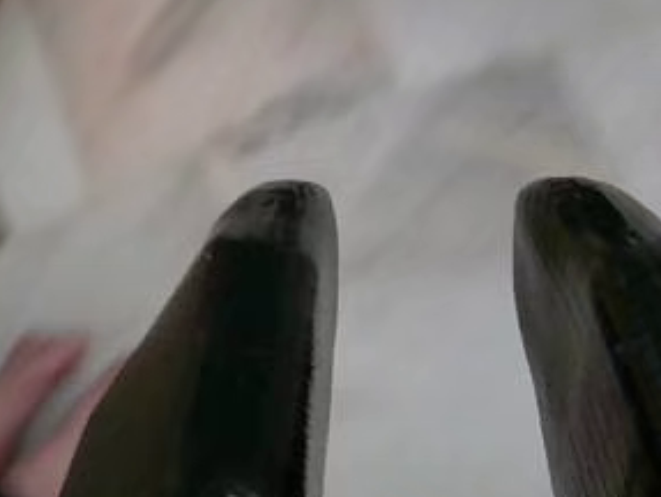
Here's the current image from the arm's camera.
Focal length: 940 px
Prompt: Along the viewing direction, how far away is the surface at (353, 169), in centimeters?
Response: Approx. 81.8 centimeters

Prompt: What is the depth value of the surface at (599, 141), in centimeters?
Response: Approx. 73.4 centimeters

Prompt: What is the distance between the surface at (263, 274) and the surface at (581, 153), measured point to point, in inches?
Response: Approx. 27.6 inches

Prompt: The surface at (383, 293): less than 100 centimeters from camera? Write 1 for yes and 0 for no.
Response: 1

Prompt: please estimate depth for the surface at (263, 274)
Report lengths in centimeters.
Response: Approx. 7.4 centimeters

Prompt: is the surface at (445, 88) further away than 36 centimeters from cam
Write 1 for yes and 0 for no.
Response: 1

